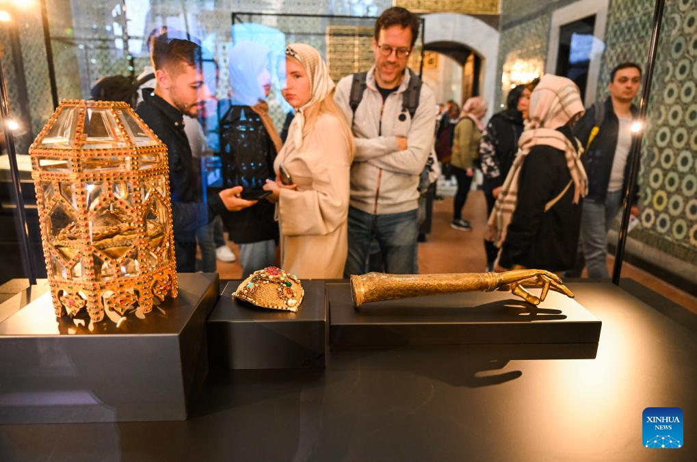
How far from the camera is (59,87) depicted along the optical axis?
2.18 metres

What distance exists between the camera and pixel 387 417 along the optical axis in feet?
3.38

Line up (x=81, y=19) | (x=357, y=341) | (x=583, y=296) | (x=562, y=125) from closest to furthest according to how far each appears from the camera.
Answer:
(x=357, y=341) → (x=583, y=296) → (x=81, y=19) → (x=562, y=125)

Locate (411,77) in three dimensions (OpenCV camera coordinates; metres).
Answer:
(0.32, -0.78, 2.33)

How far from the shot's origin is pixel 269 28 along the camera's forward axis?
7.22ft

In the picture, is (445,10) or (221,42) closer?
(221,42)

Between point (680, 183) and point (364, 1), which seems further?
point (680, 183)

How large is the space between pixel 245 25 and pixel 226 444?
1.92 m

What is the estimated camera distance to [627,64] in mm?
2521

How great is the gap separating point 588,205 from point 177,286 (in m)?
2.38

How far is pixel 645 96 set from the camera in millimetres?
1880

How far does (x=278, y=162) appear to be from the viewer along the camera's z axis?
7.23 feet

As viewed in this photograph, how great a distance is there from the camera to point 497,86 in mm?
2729

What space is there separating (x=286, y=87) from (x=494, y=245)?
1.57m

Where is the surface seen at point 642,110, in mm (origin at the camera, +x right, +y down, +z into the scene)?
(1195, -489, 1861)

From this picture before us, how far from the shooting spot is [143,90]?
2090mm

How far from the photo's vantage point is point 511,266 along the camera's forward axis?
277 cm

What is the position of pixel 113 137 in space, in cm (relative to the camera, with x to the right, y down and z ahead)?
(-54, -22, 106)

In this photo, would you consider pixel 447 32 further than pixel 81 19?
Yes

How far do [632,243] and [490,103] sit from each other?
155 centimetres

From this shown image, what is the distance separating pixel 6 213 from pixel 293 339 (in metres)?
2.12

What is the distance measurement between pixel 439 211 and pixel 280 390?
7.37 feet

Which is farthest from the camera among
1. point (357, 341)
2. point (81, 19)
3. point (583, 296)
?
point (81, 19)
